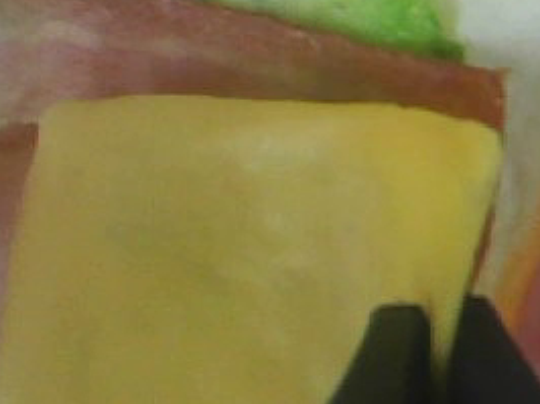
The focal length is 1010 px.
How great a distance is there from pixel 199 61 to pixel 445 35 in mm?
41

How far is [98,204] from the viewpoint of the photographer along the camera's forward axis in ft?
0.500

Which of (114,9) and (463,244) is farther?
(114,9)

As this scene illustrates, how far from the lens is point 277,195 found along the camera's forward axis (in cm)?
13.9

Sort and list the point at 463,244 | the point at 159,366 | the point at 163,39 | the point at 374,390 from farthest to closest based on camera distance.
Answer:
the point at 163,39 > the point at 159,366 > the point at 463,244 > the point at 374,390

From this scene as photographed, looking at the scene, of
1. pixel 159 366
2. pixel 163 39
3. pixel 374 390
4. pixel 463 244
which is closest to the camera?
pixel 374 390

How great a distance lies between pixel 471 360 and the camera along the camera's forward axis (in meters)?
0.100

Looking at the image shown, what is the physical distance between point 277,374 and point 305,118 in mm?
34

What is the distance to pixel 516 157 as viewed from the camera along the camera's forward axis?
150 mm

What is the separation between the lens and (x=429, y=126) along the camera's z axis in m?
0.131

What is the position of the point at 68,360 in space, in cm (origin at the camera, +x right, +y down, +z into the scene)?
(-2.8, 2.2, 15.2)

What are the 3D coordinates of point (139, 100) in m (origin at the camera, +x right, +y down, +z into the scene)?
(-0.019, -0.015, 0.156)

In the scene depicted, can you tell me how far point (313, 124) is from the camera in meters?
0.138

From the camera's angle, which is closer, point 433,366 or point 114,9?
point 433,366

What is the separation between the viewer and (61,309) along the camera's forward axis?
0.503ft

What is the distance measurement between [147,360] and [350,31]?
5.6 centimetres

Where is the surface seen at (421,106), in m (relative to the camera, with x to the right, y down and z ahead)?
(0.022, -0.014, 0.146)

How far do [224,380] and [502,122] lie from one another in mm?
52

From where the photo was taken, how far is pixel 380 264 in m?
0.130

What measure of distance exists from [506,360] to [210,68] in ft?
0.266

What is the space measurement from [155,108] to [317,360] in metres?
0.045

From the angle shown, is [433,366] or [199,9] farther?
[199,9]

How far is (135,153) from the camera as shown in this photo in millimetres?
150
